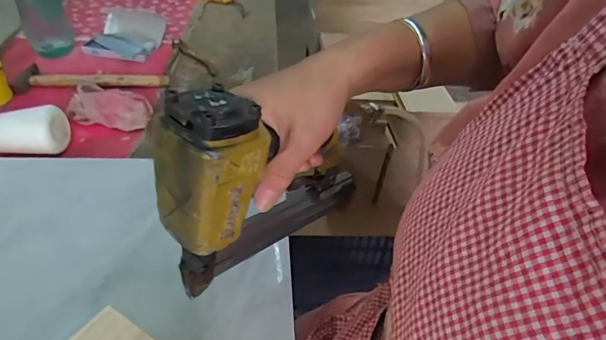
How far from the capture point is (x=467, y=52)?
35.2cm

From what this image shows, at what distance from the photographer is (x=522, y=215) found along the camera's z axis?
0.164 metres

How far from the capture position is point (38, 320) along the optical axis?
392mm

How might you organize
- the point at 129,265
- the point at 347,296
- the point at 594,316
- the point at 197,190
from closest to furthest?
1. the point at 594,316
2. the point at 197,190
3. the point at 129,265
4. the point at 347,296

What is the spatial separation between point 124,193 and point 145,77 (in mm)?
305

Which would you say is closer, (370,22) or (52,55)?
(52,55)

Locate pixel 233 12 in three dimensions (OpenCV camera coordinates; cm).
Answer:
(-16.3, -37.1, 101.2)

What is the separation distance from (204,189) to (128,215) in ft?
0.882

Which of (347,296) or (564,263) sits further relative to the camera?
(347,296)

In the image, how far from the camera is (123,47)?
2.675 ft

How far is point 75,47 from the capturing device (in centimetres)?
85.0

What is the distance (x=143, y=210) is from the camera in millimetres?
493

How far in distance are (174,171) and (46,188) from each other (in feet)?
1.084

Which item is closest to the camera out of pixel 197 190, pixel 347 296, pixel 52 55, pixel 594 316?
pixel 594 316

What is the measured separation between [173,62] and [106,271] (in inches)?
18.30

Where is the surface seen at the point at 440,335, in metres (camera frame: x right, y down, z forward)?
(0.057, 0.068, 0.178)

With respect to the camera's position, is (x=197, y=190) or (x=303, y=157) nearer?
(x=197, y=190)

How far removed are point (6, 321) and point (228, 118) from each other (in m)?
0.310

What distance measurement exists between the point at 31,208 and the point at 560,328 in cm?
53.0

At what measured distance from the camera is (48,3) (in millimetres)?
799

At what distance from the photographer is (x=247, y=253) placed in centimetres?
36.3

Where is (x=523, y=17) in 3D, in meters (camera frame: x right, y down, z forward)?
(0.157, -0.109, 0.306)

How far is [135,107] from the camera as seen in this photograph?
642mm
